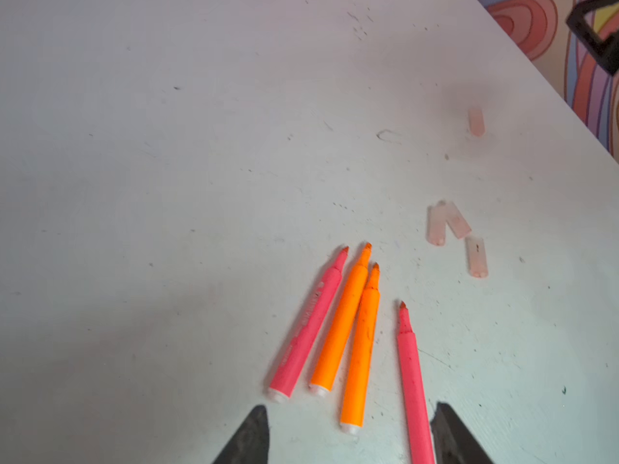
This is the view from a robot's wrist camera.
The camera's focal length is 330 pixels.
**Question:** To back off from the slim neon pink marker pen at pixel column 324, row 294, should the gripper slide right or left?
(A) left
(B) right
**Answer:** B

**Question:** is the plain neon orange marker pen at pixel column 359, row 369 within 32 cm of the gripper fingertips, measured straight-line?
(A) No
(B) Yes
**Answer:** B

**Question:** To reach the slim neon pink marker pen at pixel column 324, row 294, which vertical direction in the picture must the plain neon orange marker pen at pixel column 359, row 369 travel?
(A) down
(B) up
**Answer:** B

